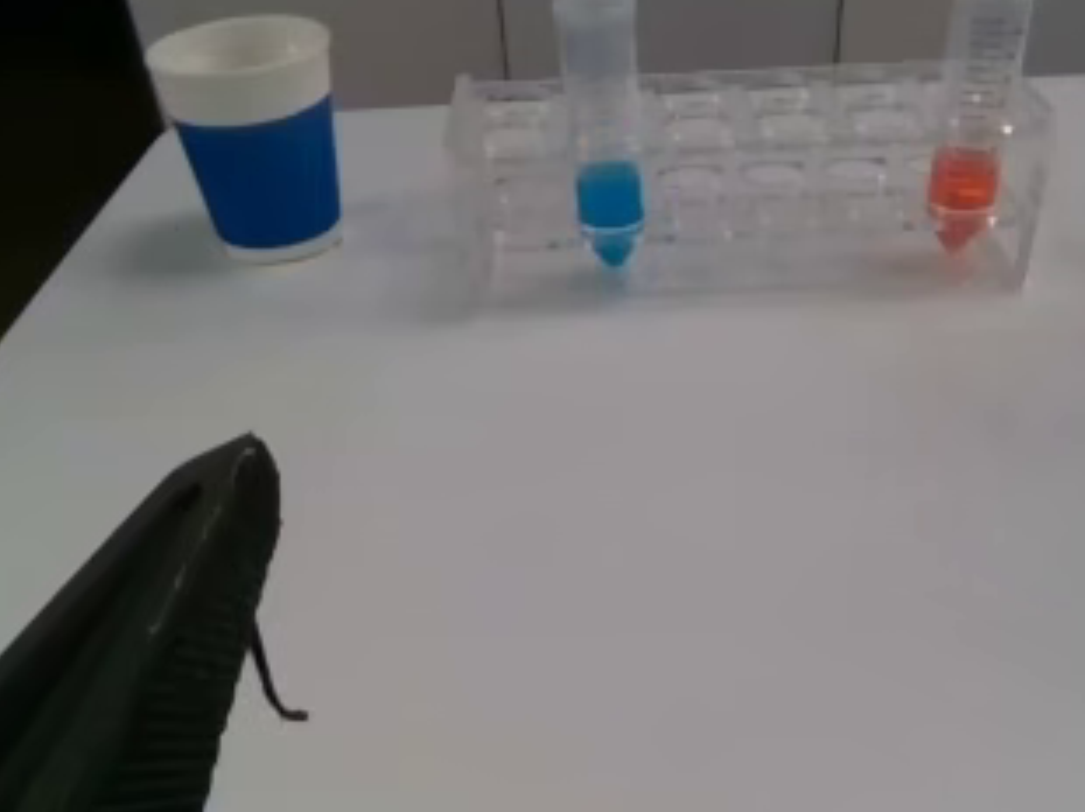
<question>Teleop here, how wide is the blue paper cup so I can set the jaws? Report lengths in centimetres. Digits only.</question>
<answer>6.3</answer>
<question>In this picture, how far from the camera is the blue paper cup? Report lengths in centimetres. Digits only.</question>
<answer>50.4</answer>
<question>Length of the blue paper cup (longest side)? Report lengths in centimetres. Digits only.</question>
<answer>10.7</answer>
